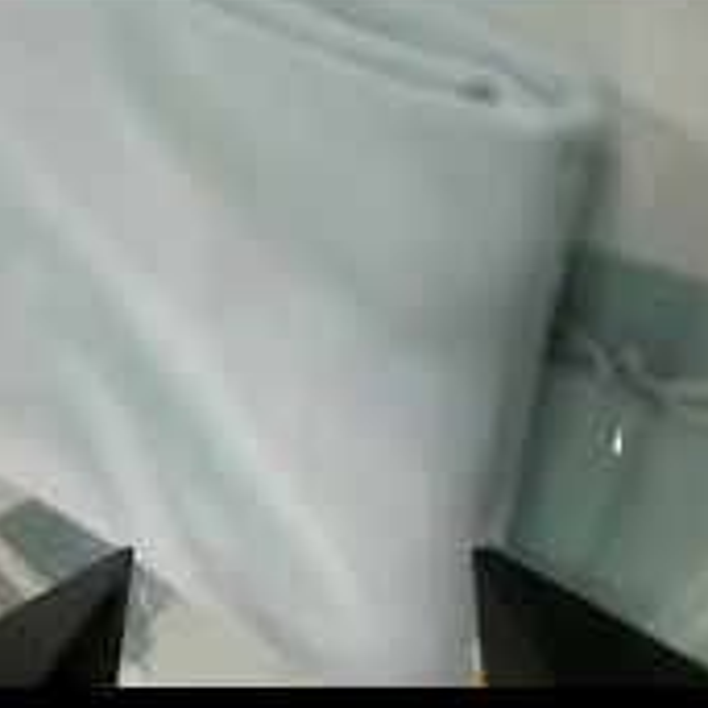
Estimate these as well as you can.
Question: At what distance from the camera does the spot at (668, 275) appear?
Answer: 15.4 centimetres

Question: how far away is the spot at (635, 279) from the camera in this shot
Answer: 15.9 centimetres

Question: Which sits further from the lens, the spot at (519, 109) or the spot at (639, 548)?
Answer: the spot at (639, 548)

Question: the depth at the spot at (22, 660)?
Answer: 13.3 centimetres

Question: How far into the scene is the spot at (676, 31), counting from the camera?
Answer: 13.3 centimetres

Question: how far away is the spot at (664, 569) from the camera in this shot
Answer: 18.3 centimetres

Question: How far is it from the spot at (519, 109) over to the spot at (668, 275)?
Answer: 3.6 centimetres

